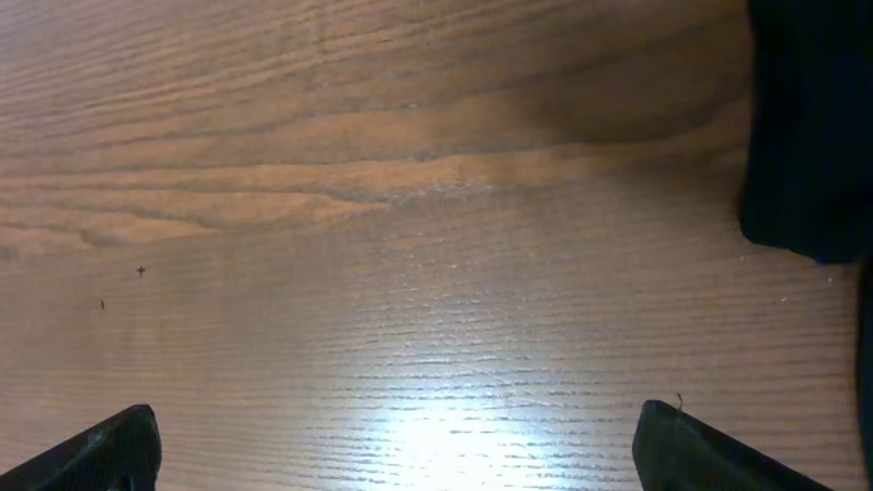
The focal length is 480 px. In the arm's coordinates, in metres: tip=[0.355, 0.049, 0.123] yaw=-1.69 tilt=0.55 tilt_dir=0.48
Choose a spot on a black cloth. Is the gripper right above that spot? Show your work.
Black cloth: pixel (808, 180)
Going straight down, the gripper lands at: (489, 348)
Gap right in the picture ≈ 0.113 m
Gap up in the picture ≈ 0.068 m
Picture right, in the arm's axes = (cos(yaw), sin(yaw)) = (cos(-1.69), sin(-1.69)) = (-0.119, -0.993)
Picture up, in the arm's axes = (-sin(yaw), cos(yaw)) = (0.993, -0.119)
Move = gap right × picture right + gap up × picture up = 0.113 × (-0.119, -0.993) + 0.068 × (0.993, -0.119) = (0.054, -0.120) m
New position = tip + move = (0.355, 0.049) + (0.054, -0.120) = (0.409, -0.071) m
Length of the move = √(0.054² + (-0.120)²) = 0.132 m
Lined up (within 0.02 m)? 0.132 ≥ 0.02, so no
